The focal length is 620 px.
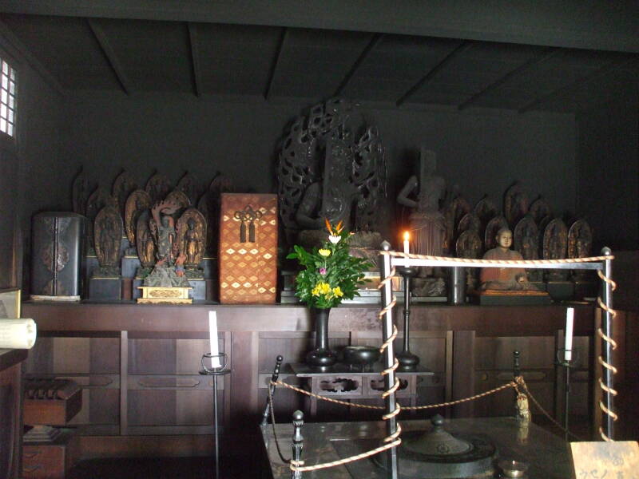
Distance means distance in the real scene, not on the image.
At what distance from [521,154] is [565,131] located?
0.47m

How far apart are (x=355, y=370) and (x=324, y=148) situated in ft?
6.18

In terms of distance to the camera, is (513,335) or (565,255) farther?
(565,255)

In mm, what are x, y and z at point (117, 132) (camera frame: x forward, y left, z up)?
(4934, 1612, 853)

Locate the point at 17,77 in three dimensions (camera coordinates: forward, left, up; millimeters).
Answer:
(3807, 1865, 1003)

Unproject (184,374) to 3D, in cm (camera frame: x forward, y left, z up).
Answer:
(407, 89, -89)

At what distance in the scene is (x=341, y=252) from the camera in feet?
11.9

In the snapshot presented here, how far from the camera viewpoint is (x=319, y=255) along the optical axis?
3.67 meters

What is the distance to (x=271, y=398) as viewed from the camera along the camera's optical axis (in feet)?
8.35

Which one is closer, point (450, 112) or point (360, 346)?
point (360, 346)

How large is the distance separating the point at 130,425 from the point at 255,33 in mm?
2630

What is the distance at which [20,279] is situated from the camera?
152 inches

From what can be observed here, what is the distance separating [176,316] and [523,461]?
242 cm

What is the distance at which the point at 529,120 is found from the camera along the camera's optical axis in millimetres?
5504

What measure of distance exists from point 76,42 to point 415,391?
3016 mm

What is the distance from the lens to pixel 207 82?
15.5 feet

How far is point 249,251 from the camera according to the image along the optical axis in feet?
13.9

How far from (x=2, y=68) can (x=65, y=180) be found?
1.34m

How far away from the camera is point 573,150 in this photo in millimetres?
5535

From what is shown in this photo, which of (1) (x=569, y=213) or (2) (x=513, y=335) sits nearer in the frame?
(2) (x=513, y=335)

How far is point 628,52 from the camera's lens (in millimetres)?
3760
